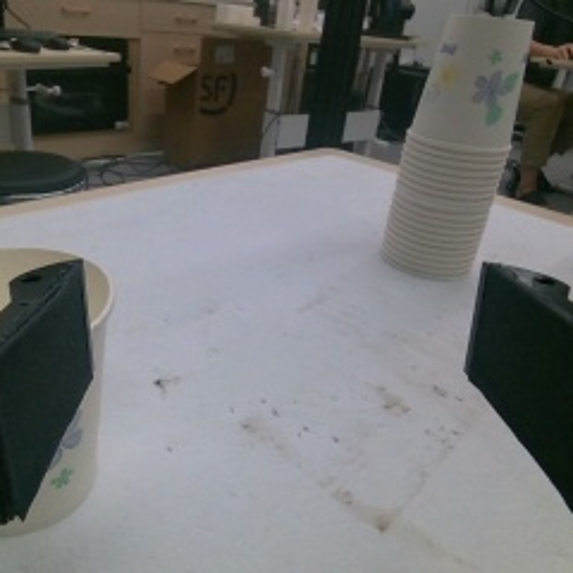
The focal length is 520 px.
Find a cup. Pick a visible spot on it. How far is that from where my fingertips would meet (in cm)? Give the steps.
Where the fingertips would meet: at (278, 320), depth ≈ 11.4 cm
Cup: at (466, 103), depth ≈ 34.0 cm
Ahead = object depth − fingertip depth = 34.0 − 11.4 = 22.6 cm
Right of the fingertips ≈ 14.4 cm
Down from the fingertips ≈ -12.8 cm
Distance = √(ahead² + right² + down²) = √(22.6² + 14.4² + (-12.8)²) = 29.7 cm
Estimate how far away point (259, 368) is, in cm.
27.6
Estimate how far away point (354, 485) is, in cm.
21.3
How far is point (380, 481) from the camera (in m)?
0.216
